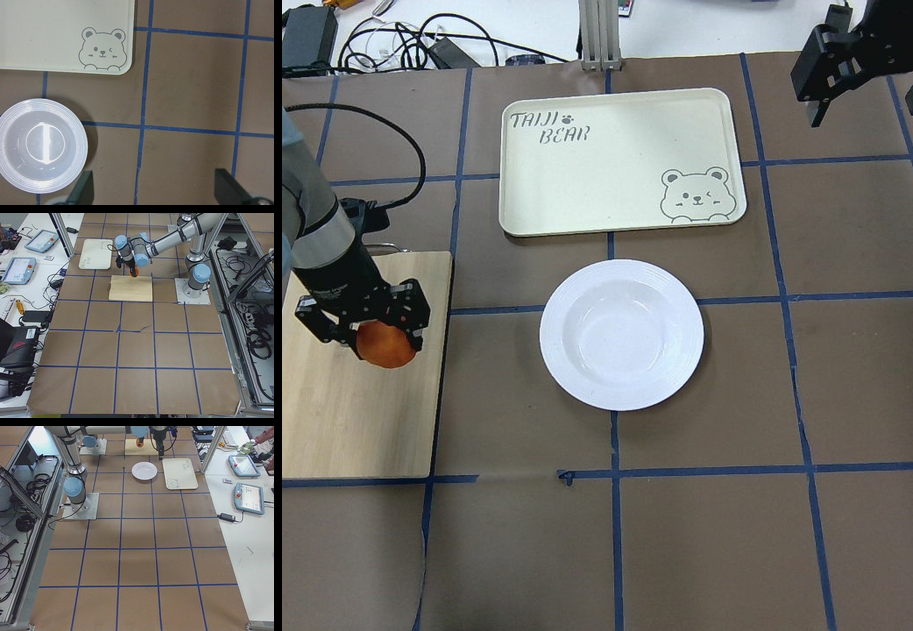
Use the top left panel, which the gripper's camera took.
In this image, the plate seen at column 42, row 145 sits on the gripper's left.
